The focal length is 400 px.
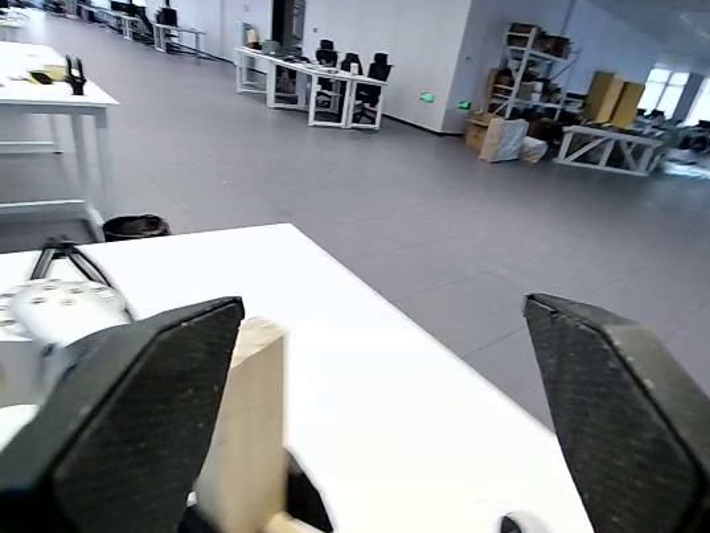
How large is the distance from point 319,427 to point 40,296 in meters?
0.280

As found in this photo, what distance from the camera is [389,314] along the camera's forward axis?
618 mm

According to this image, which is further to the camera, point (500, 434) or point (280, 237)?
point (280, 237)

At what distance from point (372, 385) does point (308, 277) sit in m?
0.268

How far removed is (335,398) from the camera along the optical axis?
453 millimetres

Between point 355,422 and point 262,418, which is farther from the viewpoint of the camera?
point 355,422

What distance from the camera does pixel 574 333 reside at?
73 millimetres

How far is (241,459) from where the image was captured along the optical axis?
15.1cm

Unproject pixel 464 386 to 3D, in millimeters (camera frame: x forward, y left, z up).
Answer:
(494, -139, -152)

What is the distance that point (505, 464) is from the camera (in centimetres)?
40.0

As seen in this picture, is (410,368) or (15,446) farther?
(410,368)

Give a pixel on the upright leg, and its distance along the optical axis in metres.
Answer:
[251, 425], 0.151 metres

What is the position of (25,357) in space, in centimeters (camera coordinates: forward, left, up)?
(19.8, 15.6, -4.4)

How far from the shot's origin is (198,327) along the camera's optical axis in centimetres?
8.0

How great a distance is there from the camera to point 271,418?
0.160 metres

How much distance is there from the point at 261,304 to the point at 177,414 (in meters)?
0.538

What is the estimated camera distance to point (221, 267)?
68.4 cm

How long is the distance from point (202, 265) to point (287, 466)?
555mm
